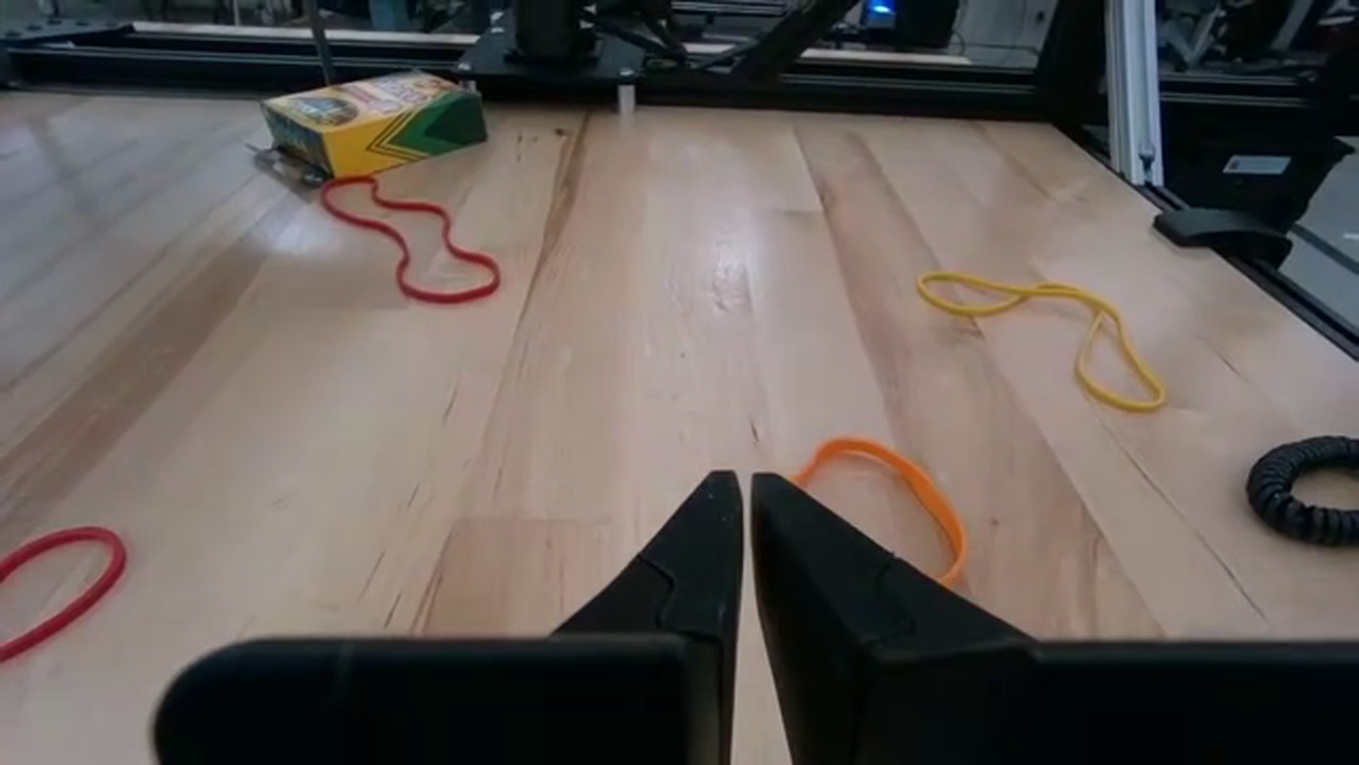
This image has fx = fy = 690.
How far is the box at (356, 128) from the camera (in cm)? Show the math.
Actual size ≈ 11.3 cm
Edge pixels: (276, 144), (480, 104)
Size in the image = √((480 - 276)² + (144 - 104)²) = 208 px
Depth = focal length · actual size / size in the image = 690 · 11.3 / 208 = 37.5 cm
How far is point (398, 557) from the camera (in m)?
0.182
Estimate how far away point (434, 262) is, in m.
0.303
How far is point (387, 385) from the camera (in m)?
0.236
